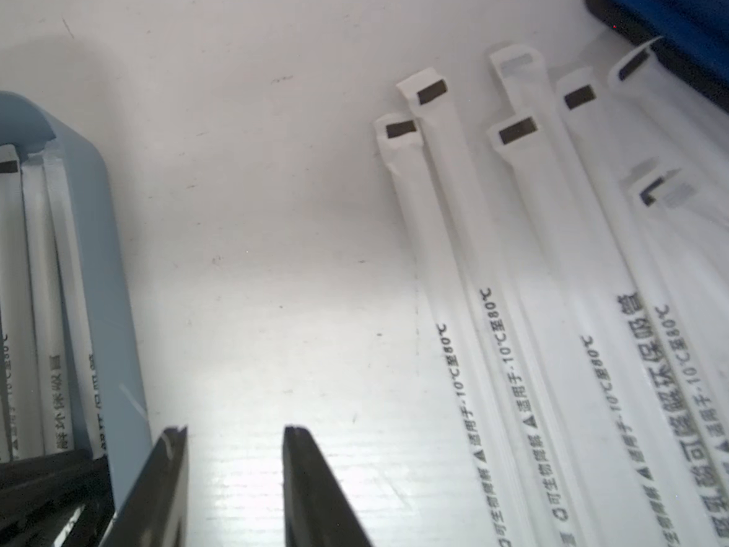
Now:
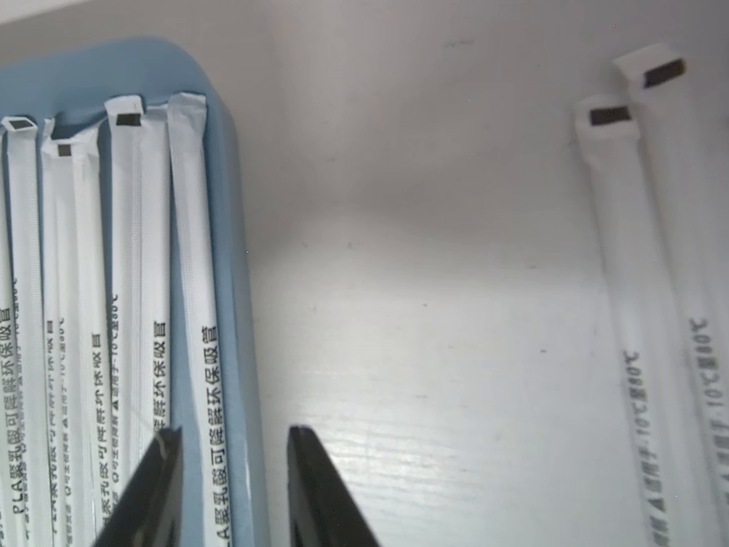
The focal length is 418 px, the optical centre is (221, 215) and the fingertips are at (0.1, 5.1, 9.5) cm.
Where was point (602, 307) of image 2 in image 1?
[418, 290]
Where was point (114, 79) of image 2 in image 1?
out of view
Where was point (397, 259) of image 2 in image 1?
[254, 269]
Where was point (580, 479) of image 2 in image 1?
[421, 445]
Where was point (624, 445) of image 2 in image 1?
[450, 407]
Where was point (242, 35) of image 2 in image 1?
[104, 84]
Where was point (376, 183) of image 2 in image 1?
[228, 204]
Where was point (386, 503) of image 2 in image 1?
[270, 499]
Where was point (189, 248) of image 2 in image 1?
[71, 282]
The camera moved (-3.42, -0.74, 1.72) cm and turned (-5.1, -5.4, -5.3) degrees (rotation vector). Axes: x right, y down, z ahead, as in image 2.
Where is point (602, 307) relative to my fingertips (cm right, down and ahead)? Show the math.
Same point in image 1: (418, 290)
Lens distortion: small
Corrected for the turn = (418, 290) rotated by (5.1, 5.4, 5.3) degrees = (459, 275)
Parallax in x = 459 - 602 = -143 px
Pixels from centre = 459 - 221 = 238 px
Depth = (focal length × move right - pixels from centre × move ahead) / parallax = (418 × (-3.42) - 238 × 1.72) / (-143) = (-1429.56 - 409.36) / (-143) = -1838.92 / (-143) = 12.9 cm
Right of the camera = (x - centre x) × depth / focal length = (602 - 221) × 12.9 / 418 = 11.8 cm
Down from the camera = (y - centre y) × depth / focal length = (307 - 215) × 12.9 / 418 = 2.8 cm
From the fingertips = (right, down, depth) - fingertips = (11.8, 2.8, 12.9) - (0.1, 5.1, 9.5) = (11.7, -2.3, 3.4) cm
Between the fingers? no
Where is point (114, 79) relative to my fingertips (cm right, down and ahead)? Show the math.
Same point in image 1: out of view, so can't triangulate
Depth ≈ 16.2 cm
Right of the camera ≈ -4.2 cm
Down from the camera ≈ -4.9 cm
From the fingertips = (right, down, depth) - fingertips = (-4.2, -4.9, 16.2) - (0.1, 5.1, 9.5) = (-4.3, -10.0, 6.7) cm
Between the fingers? no
